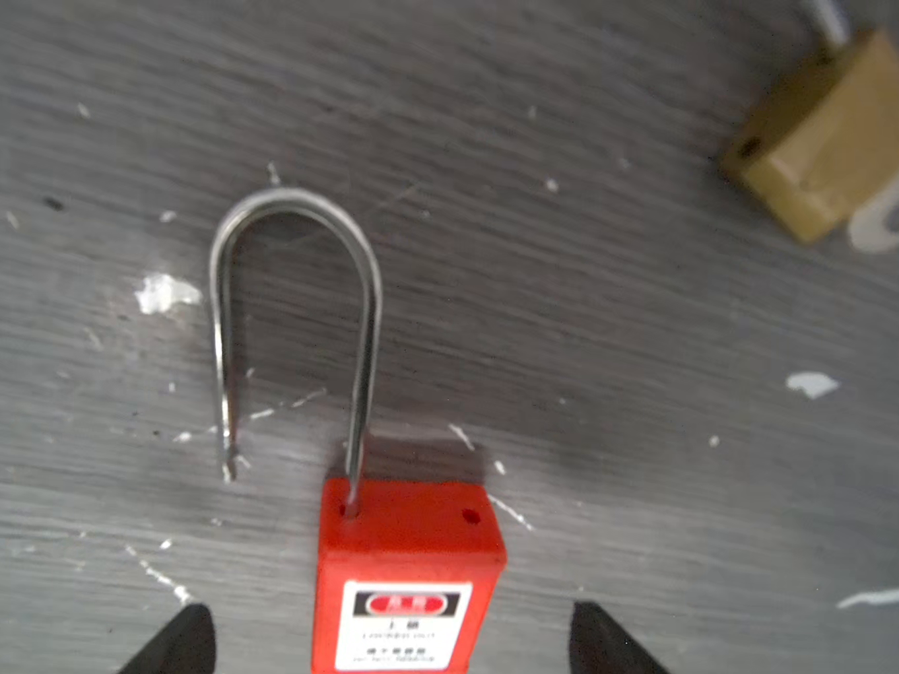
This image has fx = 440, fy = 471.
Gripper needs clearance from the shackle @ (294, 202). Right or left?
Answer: Right.
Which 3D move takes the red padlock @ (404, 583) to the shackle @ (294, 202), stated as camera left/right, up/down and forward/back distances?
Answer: Left: 1.9 centimetres, up: 6.6 centimetres, back: 1.9 centimetres.
